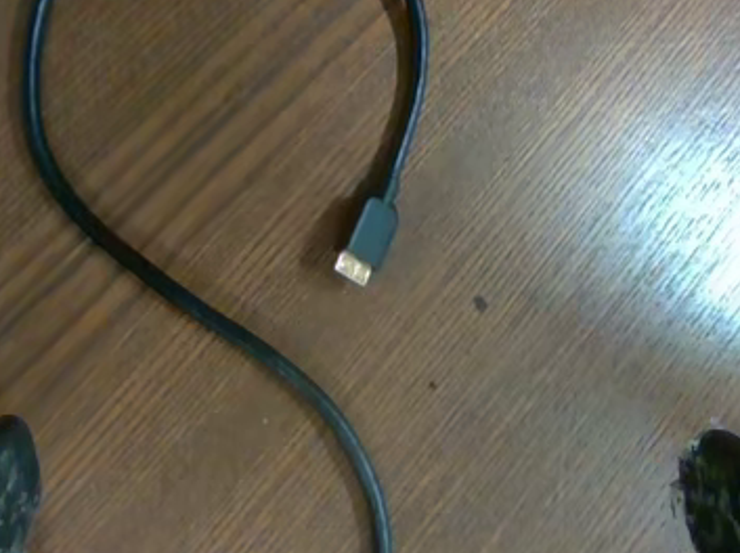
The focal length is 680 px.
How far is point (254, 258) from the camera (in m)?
0.213
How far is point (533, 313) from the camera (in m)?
0.225
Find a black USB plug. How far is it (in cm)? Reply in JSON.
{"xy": [378, 223], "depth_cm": 21.4}
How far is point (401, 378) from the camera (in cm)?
21.5
